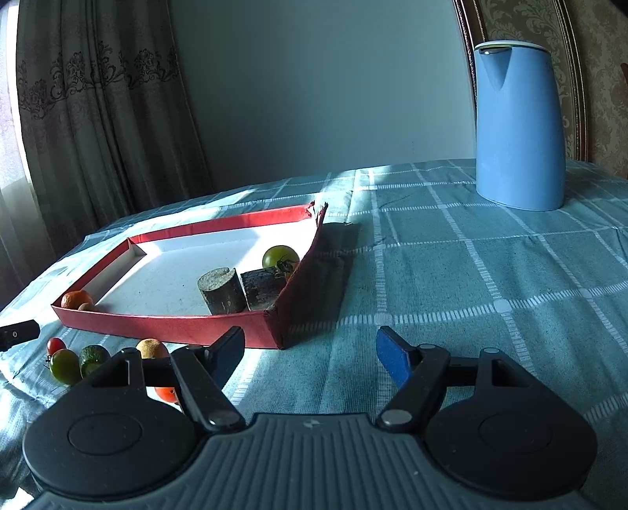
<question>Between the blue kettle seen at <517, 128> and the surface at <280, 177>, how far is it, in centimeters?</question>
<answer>Approx. 106.8 centimeters</answer>
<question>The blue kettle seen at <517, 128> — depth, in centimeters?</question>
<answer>Approx. 27.6 centimeters</answer>
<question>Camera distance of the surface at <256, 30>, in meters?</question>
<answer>Approx. 0.929 meters</answer>
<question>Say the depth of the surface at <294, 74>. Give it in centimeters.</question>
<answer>Approx. 98.5 centimeters</answer>
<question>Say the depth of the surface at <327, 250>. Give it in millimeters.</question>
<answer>Approx. 308 millimeters</answer>
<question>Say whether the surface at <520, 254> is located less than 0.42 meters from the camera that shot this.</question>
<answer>Yes</answer>
